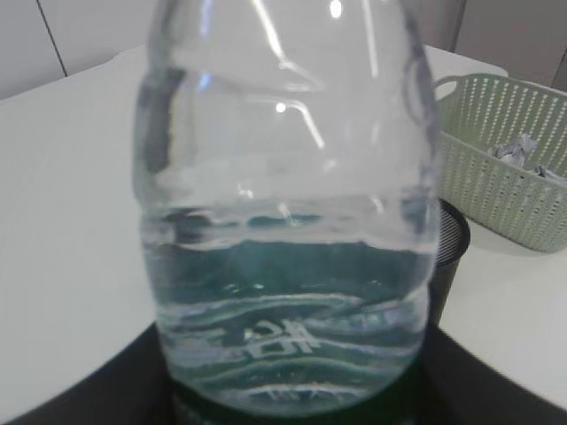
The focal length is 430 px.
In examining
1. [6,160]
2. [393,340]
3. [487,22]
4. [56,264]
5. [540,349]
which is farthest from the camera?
[487,22]

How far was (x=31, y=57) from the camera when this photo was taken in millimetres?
788

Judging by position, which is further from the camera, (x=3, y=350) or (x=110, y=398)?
(x=3, y=350)

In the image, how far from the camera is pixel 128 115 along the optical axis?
0.733 m

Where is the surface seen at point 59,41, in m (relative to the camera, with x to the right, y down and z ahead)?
(-0.411, -0.289, 0.806)

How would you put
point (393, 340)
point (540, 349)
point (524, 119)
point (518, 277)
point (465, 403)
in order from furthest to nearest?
1. point (524, 119)
2. point (518, 277)
3. point (540, 349)
4. point (393, 340)
5. point (465, 403)

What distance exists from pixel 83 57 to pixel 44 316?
1.904ft

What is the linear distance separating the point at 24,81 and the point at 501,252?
32.40 inches

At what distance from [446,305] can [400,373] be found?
0.367 meters

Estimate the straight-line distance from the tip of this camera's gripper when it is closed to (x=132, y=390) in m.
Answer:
0.057

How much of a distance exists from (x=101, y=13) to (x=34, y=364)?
0.669 m

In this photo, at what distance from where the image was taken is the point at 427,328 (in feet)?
0.301

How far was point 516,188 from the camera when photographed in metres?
0.443

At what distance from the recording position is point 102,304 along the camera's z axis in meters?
0.454

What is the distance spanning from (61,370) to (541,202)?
484 millimetres

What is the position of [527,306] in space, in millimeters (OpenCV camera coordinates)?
(232, 103, 421)

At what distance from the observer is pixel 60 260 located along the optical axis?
502 mm

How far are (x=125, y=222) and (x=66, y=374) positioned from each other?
0.632 ft

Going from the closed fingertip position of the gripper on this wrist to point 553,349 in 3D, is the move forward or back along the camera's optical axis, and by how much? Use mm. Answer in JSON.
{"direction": "forward", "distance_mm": 268}

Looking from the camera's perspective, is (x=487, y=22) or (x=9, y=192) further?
(x=487, y=22)

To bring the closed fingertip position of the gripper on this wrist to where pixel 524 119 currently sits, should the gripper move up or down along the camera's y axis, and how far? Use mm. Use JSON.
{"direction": "up", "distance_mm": 134}

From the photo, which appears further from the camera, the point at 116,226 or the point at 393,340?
the point at 116,226

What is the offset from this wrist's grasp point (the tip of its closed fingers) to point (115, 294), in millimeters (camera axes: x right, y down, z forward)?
(-180, 68, 341)

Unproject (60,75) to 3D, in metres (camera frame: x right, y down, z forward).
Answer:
(-0.425, -0.235, 0.835)

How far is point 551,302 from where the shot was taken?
42.3 centimetres

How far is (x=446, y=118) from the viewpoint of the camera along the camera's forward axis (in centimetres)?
55.4

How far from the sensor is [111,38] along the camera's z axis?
0.867 m
